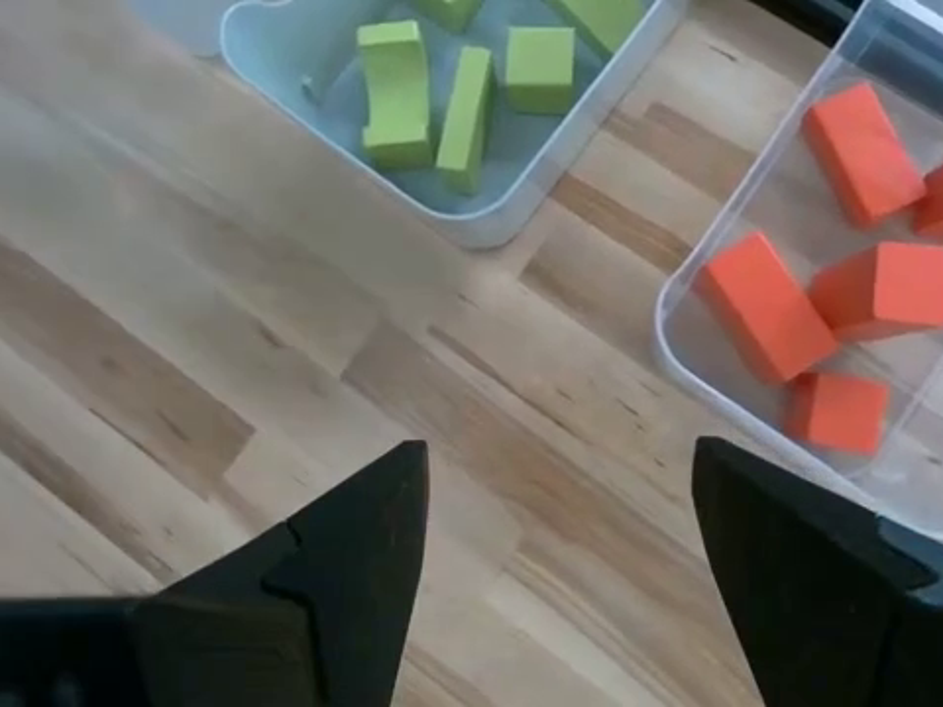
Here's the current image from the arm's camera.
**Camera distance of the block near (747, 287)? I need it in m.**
0.273m

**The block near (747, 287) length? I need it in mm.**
61mm

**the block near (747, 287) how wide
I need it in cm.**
3.5cm

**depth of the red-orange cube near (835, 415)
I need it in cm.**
27.2cm

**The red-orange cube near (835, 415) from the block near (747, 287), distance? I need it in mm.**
67mm

